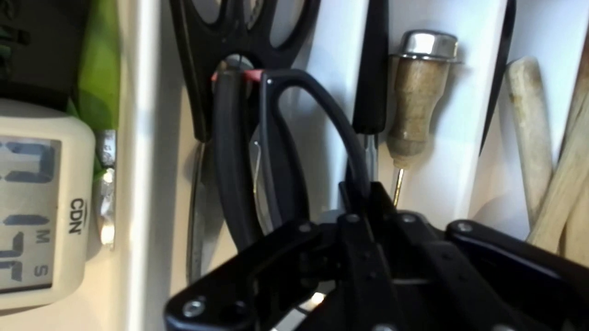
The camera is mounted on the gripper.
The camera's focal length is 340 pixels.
Give me the depth of the scissors at (287, 174).
Answer: 15.2 centimetres.
What distance separates the spot at pixel (77, 18) from the camera?
Answer: 13.7 centimetres.
Compare the depth of the spot at pixel (320, 115) and the spot at pixel (53, 206). Which is farther?
Answer: The spot at pixel (320, 115).
Which one is deeper in the image, the spot at pixel (280, 43) or the spot at pixel (51, 109)?
Answer: The spot at pixel (280, 43).
Is the spot at pixel (136, 229) more in the foreground than the spot at pixel (194, 183)? (Y/N)
Answer: Y.
